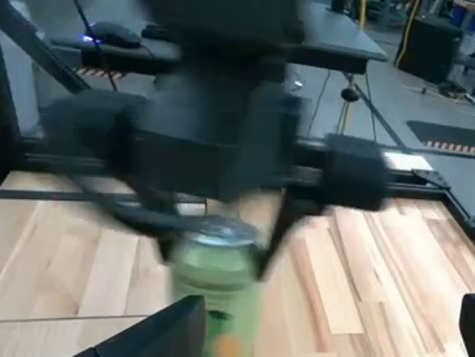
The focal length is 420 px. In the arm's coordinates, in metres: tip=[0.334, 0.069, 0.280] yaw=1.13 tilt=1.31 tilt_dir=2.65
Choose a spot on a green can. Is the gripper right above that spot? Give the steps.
Green can: pixel (214, 267)
Going straight down, the gripper lands: below the picture
Offset right in the picture ≈ -0.048 m
Offset up in the picture ≈ 0.128 m
Picture right, in the arm's axes = (cos(yaw), sin(yaw)) = (cos(1.13), sin(1.13)) = (0.427, 0.904)
Picture up, in the arm's axes = (-sin(yaw), cos(yaw)) = (-0.904, 0.427)
Move = offset right * picture right + offset up * picture up = -0.048 * (0.427, 0.904) + 0.128 * (-0.904, 0.427) = (-0.136, 0.011) m
Goal = tip + move = (0.334, 0.069) + (-0.136, 0.011) = (0.198, 0.080) m
Distance to move = sqrt((-0.136)^2 + 0.011^2) = 0.136 m
Lined up (within 0.02 m)? 0.136 >= 0.02, so no
